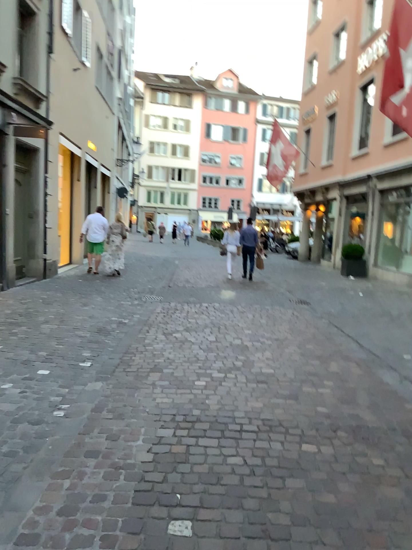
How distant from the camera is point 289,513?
2.16 m

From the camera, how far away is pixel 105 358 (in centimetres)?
454

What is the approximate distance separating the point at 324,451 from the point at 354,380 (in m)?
1.62

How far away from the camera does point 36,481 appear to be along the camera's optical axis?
2410mm

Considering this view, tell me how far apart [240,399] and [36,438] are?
153 cm

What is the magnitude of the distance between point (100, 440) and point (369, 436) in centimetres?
179

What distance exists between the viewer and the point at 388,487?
2.46 m

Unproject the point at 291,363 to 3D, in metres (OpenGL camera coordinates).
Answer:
(0.90, -0.98, -4.74)

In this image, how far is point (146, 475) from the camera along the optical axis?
2.45 m

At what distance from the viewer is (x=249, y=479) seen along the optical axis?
96.3 inches

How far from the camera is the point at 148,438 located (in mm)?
2883

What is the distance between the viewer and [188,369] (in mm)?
4344

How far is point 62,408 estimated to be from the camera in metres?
3.33

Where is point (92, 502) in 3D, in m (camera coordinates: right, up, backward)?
(-0.55, -1.13, -2.19)

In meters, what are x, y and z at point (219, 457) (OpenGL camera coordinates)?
(0.08, -1.11, -2.67)
